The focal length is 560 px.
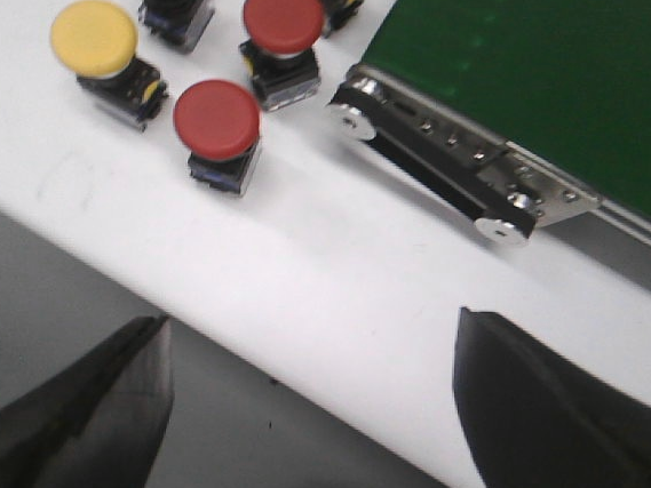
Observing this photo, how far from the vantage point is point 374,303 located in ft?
1.03

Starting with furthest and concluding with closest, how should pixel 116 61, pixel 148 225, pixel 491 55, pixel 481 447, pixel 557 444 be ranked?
pixel 148 225 > pixel 491 55 > pixel 116 61 > pixel 481 447 > pixel 557 444

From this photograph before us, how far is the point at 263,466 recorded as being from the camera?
40.00 inches

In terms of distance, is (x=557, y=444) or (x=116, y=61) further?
(x=116, y=61)

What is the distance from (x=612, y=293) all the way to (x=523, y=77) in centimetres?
14.1

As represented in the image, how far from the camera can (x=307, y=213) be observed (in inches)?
12.53

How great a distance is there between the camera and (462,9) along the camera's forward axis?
10.69 inches

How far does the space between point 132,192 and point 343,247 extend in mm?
122

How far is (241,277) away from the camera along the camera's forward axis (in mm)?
309

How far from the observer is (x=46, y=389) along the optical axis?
0.266 feet

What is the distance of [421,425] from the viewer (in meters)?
0.31

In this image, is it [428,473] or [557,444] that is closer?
[557,444]

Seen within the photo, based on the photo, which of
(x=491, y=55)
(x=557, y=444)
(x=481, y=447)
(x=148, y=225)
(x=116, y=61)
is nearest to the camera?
(x=557, y=444)

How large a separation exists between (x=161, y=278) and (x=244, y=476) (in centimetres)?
81.1

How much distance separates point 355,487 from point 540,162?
893 millimetres

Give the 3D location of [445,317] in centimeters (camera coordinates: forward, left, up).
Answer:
(31.6, -6.7, -4.1)

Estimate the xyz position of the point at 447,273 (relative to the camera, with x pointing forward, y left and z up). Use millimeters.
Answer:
(320, -69, -17)

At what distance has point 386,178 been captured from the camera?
1.070 feet

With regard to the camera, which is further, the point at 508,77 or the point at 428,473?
the point at 428,473

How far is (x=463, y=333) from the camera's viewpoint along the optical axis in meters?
0.12

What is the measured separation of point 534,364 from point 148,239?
254 mm

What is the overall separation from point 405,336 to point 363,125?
0.397ft

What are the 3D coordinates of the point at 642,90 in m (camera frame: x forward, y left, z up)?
(0.271, -0.152, 0.074)
